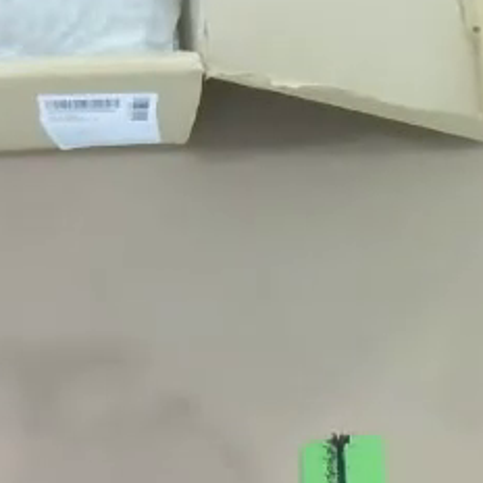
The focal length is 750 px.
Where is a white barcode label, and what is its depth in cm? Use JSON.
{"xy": [73, 119], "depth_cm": 31.7}
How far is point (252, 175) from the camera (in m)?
0.400
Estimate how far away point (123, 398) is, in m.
0.375
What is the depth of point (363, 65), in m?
0.347
